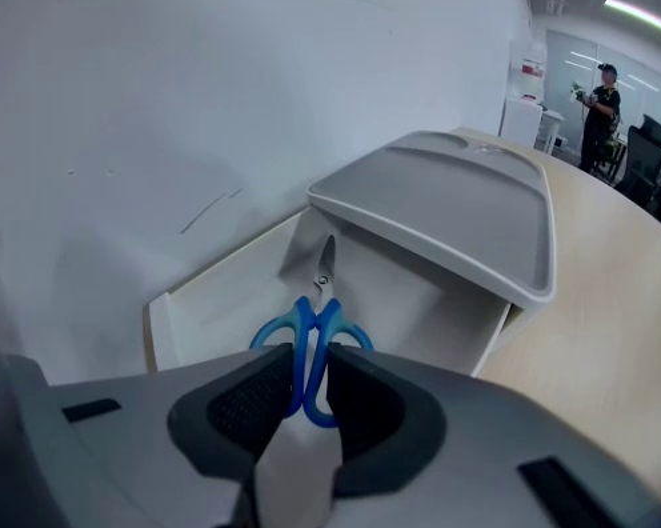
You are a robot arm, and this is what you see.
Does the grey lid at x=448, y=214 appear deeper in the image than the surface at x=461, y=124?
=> no
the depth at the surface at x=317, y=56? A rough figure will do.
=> ~192 mm
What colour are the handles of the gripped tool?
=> Blue
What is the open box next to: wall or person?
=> Wall
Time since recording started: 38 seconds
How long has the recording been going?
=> The recording has been going for 38 seconds.
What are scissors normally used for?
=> Cutting things
